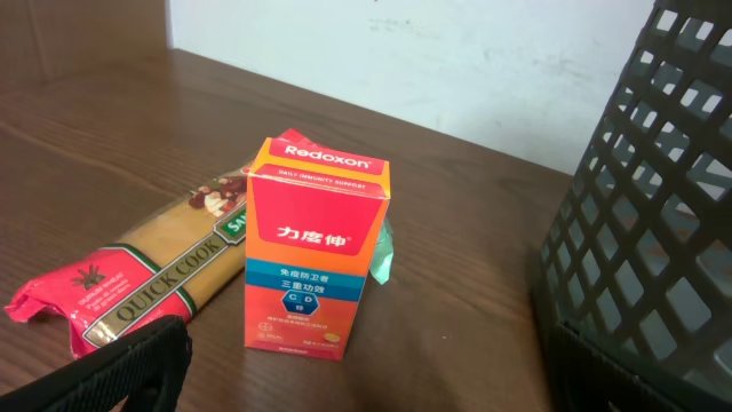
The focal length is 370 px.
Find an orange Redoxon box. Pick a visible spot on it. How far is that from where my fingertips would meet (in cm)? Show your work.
Where the fingertips would meet: at (364, 338), depth ≈ 9.5 cm
Orange Redoxon box: at (317, 247), depth ≈ 19.7 cm
Ahead = object depth - fingertip depth = 19.7 - 9.5 = 10.2 cm
Right of the fingertips ≈ -2.6 cm
Down from the fingertips ≈ -1.2 cm
Distance = √(ahead² + right² + down²) = √(10.2² + (-2.6)² + (-1.2)²) = 10.6 cm
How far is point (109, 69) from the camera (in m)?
0.555
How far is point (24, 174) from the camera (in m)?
0.345
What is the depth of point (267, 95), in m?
0.597
